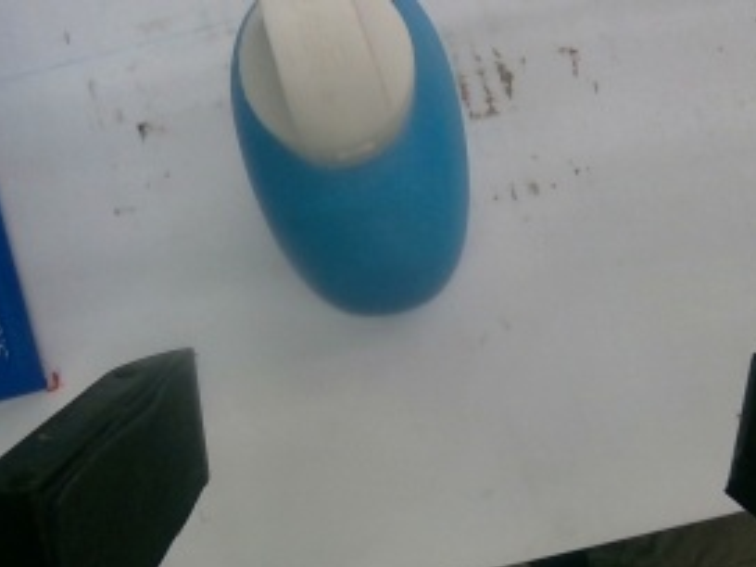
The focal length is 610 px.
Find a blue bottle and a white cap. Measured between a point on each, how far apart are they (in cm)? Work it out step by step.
Blue bottle: at (343, 81), depth ≈ 11.0 cm
White cap: at (326, 48), depth ≈ 10.9 cm
Gap in the image plane ≈ 0.6 cm
Depth gap = 11.0 − 10.9 = 0.1 cm
Straight-line distance = √(gap in the image plane² + depth gap²) = √(0.6² + 0.1²) = 0.6 cm
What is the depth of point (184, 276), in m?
0.303
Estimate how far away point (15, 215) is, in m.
0.302
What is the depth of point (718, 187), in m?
0.296
